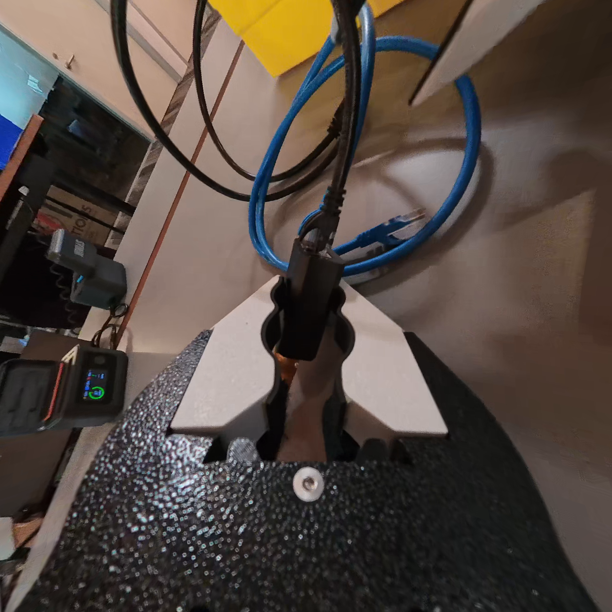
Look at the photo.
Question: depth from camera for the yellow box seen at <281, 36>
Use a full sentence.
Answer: The yellow box seen at <281, 36> sits 25.5 centimeters from the camera.

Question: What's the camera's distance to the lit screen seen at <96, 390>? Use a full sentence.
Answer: The camera is separated from the lit screen seen at <96, 390> by 26.1 centimeters.

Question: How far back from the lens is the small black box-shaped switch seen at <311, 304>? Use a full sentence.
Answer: The small black box-shaped switch seen at <311, 304> sits 11.6 centimeters from the camera.

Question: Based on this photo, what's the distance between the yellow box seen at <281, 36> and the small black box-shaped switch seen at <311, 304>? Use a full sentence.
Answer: The Euclidean distance from the yellow box seen at <281, 36> to the small black box-shaped switch seen at <311, 304> measures 30.2 centimeters.

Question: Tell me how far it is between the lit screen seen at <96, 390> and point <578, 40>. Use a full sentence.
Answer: The straight-line distance between the lit screen seen at <96, 390> and point <578, 40> is 43.2 centimeters.

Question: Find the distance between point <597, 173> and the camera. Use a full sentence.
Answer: Point <597, 173> has a depth from the camera of 10.7 centimeters.

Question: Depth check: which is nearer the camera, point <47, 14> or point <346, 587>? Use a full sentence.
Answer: Of the two, point <47, 14> and point <346, 587>, the one nearest the camera is point <346, 587>.

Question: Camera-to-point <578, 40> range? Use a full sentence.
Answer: The camera is separated from point <578, 40> by 12.7 centimeters.

